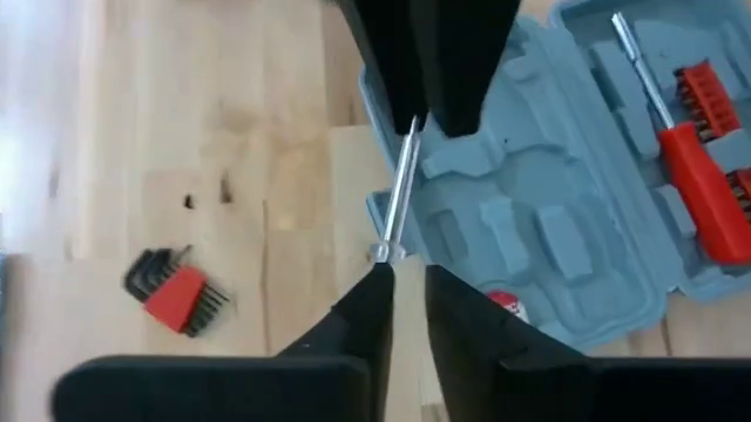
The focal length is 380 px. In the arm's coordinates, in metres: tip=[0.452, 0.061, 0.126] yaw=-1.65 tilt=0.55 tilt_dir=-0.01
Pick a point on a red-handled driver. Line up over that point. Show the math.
Red-handled driver: at (704, 186)
Where the gripper would land: (405, 286)
Gap right in the image ≈ 0.182 m
Gap up in the image ≈ 0.059 m
Image right, in the arm's axes = (cos(yaw), sin(yaw)) = (cos(-1.65), sin(-1.65)) = (-0.079, -0.997)
Image up, in the arm's axes = (-sin(yaw), cos(yaw)) = (0.997, -0.079)
Move = gap right · image right + gap up · image up = 0.182 · (-0.079, -0.997) + 0.059 · (0.997, -0.079) = (0.044, -0.186) m
Target = tip + move = (0.452, 0.061) + (0.044, -0.186) = (0.496, -0.125) m
Distance to move = √(0.044² + (-0.186)²) = 0.191 m
Lined up to begin with (within 0.02 m)? 0.191 ≥ 0.02, so no
